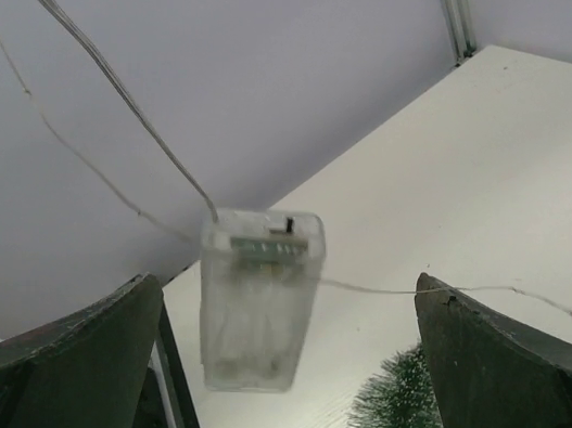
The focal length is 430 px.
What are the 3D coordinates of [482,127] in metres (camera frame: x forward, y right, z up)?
(0.609, 0.285, 0.126)

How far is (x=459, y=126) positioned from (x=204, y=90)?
0.388 m

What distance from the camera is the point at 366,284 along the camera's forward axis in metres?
0.519

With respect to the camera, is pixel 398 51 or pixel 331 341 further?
pixel 398 51

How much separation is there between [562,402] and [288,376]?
450mm

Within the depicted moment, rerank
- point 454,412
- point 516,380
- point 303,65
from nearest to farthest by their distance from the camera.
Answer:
point 516,380
point 454,412
point 303,65

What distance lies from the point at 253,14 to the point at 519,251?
48.3 cm

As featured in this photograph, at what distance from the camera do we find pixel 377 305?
49.3cm

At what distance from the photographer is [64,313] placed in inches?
29.08

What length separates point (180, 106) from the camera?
0.651 metres

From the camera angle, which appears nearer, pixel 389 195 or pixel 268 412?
pixel 268 412

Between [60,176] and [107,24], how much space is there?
22.4cm

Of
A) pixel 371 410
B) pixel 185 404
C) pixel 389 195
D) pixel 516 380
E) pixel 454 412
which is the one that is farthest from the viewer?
pixel 389 195

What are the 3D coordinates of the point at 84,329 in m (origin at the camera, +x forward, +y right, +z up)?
(0.095, -0.045, -0.026)

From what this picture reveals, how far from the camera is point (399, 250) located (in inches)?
20.84

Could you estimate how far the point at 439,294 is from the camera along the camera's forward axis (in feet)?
0.405

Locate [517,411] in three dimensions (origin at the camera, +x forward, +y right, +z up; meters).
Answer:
(0.078, 0.045, -0.038)

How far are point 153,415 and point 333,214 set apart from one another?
359 mm

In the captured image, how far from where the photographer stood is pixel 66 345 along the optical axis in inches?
3.42

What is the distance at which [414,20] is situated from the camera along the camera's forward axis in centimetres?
73.7

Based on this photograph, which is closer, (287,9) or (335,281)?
(335,281)

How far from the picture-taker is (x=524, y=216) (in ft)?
1.575

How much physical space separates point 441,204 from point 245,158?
33.8 cm
